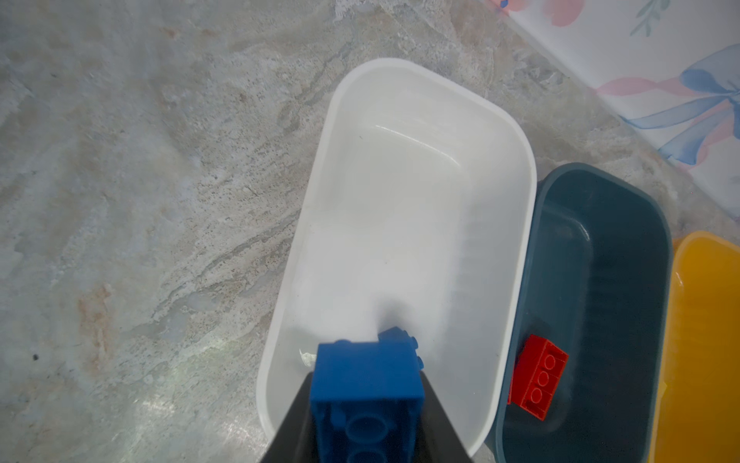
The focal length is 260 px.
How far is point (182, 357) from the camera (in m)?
0.190
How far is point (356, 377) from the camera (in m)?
0.071
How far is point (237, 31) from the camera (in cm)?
20.7
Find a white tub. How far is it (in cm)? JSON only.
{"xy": [409, 248], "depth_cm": 23.7}
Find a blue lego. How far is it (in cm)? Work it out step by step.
Pixel: (384, 392)
Opposite edges: (309, 400), (423, 400)
Apparent span = 423 - 309 = 114 px
Actual span ≈ 3.0 cm
Distance from the camera = focal length × actual span / apparent span = 260 × 3.0 / 114 = 6.8 cm
